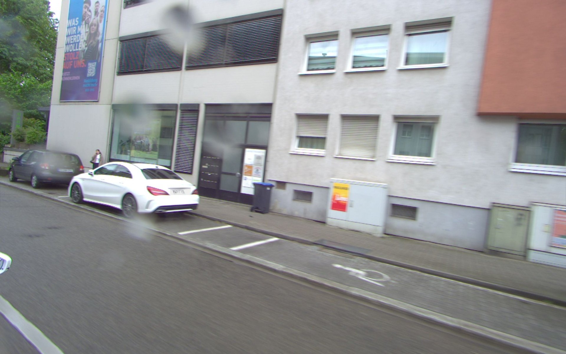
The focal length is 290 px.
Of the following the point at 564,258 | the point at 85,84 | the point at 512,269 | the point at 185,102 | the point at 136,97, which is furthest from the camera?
the point at 85,84

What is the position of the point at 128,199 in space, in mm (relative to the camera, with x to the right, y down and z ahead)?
(-4084, 375, 7611)

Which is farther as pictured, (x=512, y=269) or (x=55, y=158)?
(x=55, y=158)

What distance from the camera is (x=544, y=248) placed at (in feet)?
23.3

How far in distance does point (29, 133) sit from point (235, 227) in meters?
20.2

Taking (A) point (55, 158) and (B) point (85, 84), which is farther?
(B) point (85, 84)

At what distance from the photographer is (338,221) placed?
9142 mm

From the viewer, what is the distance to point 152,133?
48.0 ft

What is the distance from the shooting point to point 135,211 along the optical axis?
737cm

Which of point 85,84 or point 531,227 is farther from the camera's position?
point 85,84

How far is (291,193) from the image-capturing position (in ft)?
34.7

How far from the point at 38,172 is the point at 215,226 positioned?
8.29 meters

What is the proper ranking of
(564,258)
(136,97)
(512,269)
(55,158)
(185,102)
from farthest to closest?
1. (136,97)
2. (185,102)
3. (55,158)
4. (564,258)
5. (512,269)

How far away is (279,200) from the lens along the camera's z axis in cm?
1079

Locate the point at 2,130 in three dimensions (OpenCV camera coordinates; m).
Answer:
(-23.62, -4.39, 24.38)

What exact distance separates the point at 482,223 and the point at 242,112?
906cm

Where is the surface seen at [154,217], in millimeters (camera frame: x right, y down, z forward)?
(-3602, 879, 8095)

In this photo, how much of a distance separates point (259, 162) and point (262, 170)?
326 mm

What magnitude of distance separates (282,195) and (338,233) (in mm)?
3142

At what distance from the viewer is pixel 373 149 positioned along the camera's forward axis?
31.2 feet

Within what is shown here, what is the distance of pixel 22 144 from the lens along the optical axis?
20.3m

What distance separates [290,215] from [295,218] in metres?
0.58

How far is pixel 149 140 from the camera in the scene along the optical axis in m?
14.7
